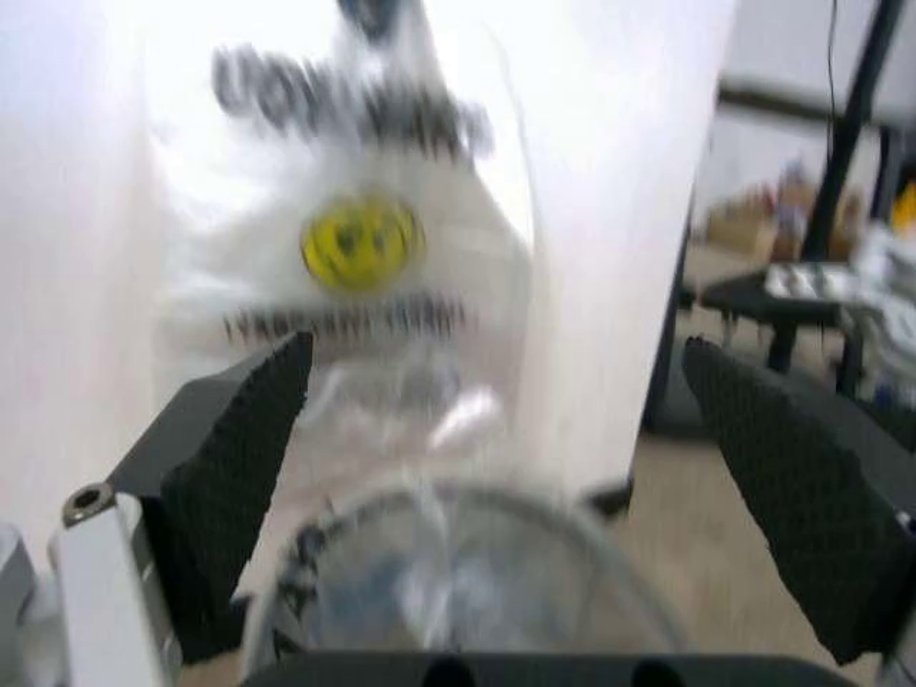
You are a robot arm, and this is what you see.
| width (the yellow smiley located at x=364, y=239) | 9.7 cm |
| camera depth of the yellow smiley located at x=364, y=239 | 41.7 cm |
